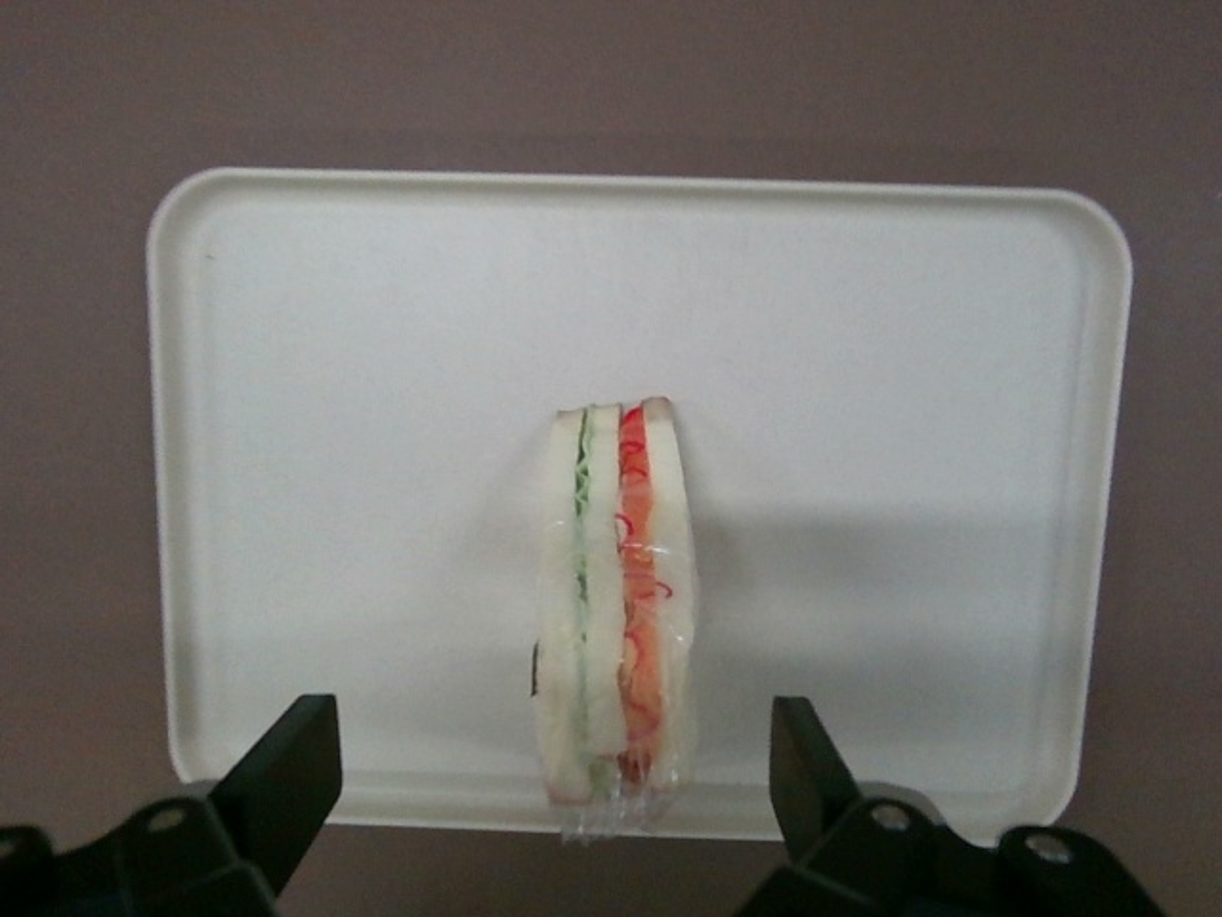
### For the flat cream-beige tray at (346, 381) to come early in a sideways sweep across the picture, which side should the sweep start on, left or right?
left

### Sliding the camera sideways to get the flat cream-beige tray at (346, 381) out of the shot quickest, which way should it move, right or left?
right

